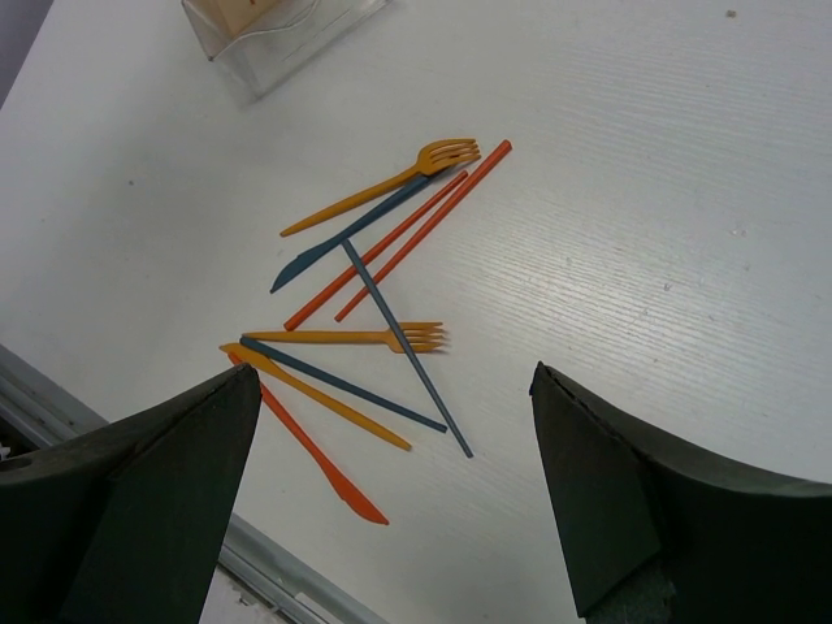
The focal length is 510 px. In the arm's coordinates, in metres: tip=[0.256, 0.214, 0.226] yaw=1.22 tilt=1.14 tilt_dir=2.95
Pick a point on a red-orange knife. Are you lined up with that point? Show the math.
Red-orange knife: pixel (319, 455)
Going straight down, the gripper lands at: (509, 412)
Error right in the image ~ -0.144 m
Error up in the image ~ -0.031 m
Image right, in the arm's axes = (cos(yaw), sin(yaw)) = (cos(1.22), sin(1.22)) = (0.344, 0.939)
Image up, in the arm's axes = (-sin(yaw), cos(yaw)) = (-0.939, 0.344)
Move = error right * image right + error up * image up = -0.144 * (0.344, 0.939) + (-0.031) * (-0.939, 0.344) = (-0.020, -0.146) m
Goal = tip + move = (0.256, 0.214) + (-0.020, -0.146) = (0.236, 0.068) m
Distance to move = sqrt((-0.020)**2 + (-0.146)**2) = 0.147 m
Lined up (within 0.02 m)? 0.147 >= 0.02, so no
